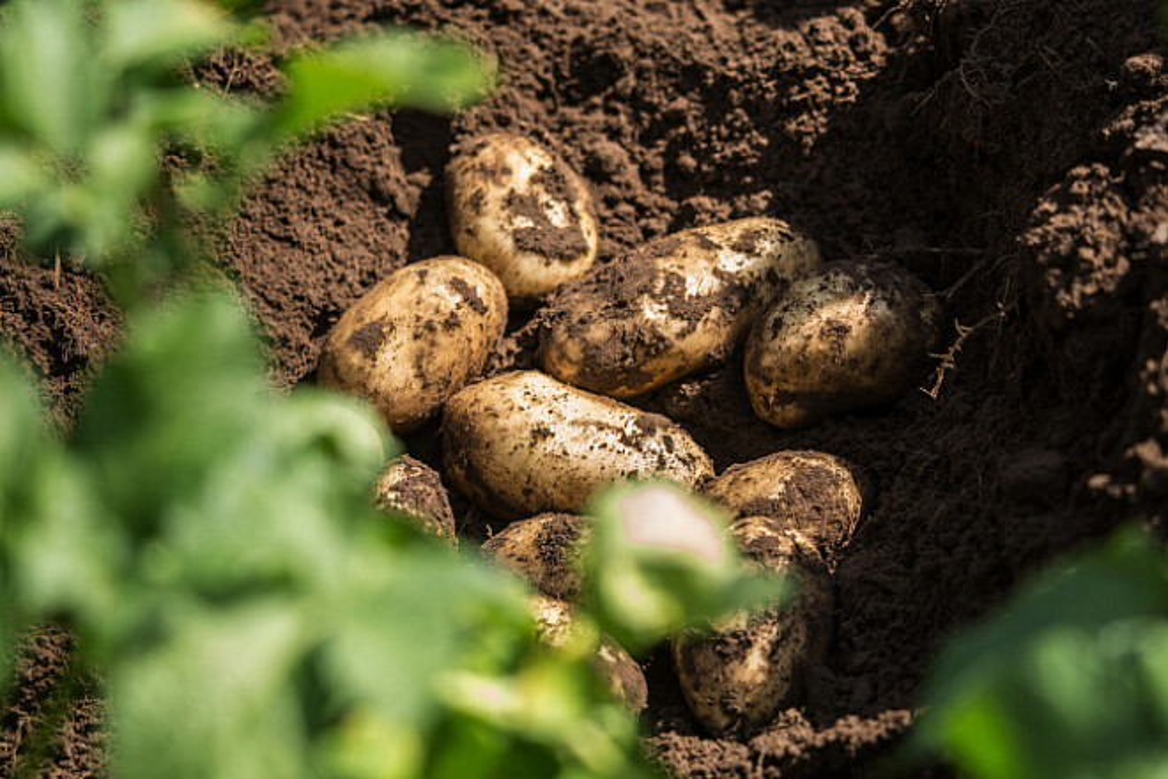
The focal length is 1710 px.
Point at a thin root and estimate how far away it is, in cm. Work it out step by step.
Position in the image: (954, 349)
Endpoints: (922, 392), (998, 303)
Size in pixels = √((998 - 922)² + (392 - 303)²) = 117 px
Physical size ≈ 3.8 cm
Distance = focal length × physical size / size in pixels = 1710 × 3.8 / 117 = 55.5 cm
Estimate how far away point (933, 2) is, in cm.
59.5
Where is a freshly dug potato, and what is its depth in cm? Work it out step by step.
Position in the image: (669, 307)
Endpoints: (545, 367), (807, 239)
Size in pixels = √((807 - 545)² + (367 - 239)²) = 292 px
Physical size ≈ 10.1 cm
Distance = focal length × physical size / size in pixels = 1710 × 10.1 / 292 = 59.1 cm
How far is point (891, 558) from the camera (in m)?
0.524
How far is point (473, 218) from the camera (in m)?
0.618
